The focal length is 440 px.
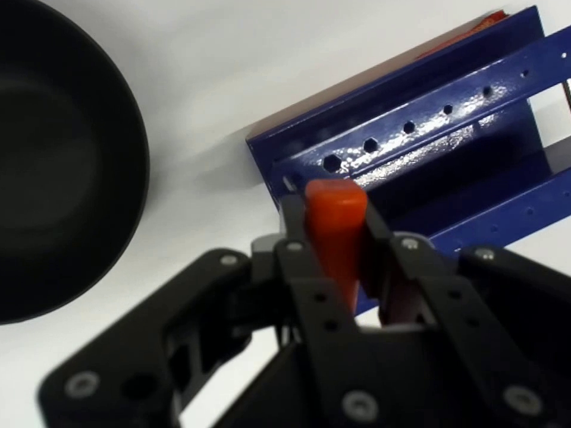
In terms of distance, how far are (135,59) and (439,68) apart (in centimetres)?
20.8

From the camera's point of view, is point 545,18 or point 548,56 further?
point 545,18

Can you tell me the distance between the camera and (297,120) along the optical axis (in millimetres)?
284

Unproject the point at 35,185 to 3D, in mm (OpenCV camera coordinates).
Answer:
(-178, -21, 303)

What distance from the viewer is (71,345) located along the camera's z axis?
12.93 inches

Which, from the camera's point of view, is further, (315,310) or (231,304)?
(231,304)

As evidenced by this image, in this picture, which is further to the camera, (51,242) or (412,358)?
(51,242)

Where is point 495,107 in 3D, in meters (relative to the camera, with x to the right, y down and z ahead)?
(0.121, -0.062, 0.259)

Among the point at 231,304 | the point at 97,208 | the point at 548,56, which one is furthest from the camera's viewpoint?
the point at 97,208

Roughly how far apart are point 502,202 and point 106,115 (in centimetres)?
25.8

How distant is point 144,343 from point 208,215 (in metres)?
0.240

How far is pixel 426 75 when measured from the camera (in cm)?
29.2

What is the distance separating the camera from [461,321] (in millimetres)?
90

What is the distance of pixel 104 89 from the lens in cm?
27.4

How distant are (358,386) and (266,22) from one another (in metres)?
0.291

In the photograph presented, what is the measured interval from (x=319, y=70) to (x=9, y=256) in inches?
10.10

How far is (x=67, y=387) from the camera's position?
7.5 cm

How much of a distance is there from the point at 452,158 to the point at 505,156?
0.039 meters

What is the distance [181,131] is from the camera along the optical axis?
0.315m

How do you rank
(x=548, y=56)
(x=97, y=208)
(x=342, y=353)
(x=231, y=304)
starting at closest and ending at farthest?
(x=342, y=353)
(x=231, y=304)
(x=548, y=56)
(x=97, y=208)

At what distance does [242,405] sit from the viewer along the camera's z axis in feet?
0.251

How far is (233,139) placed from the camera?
318mm

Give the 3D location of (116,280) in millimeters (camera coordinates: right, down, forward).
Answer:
(-129, 50, 325)
